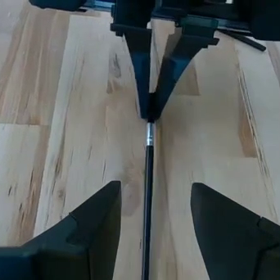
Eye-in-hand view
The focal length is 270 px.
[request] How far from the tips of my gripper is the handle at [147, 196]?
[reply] Around 93 millimetres to the handle at [147, 196].
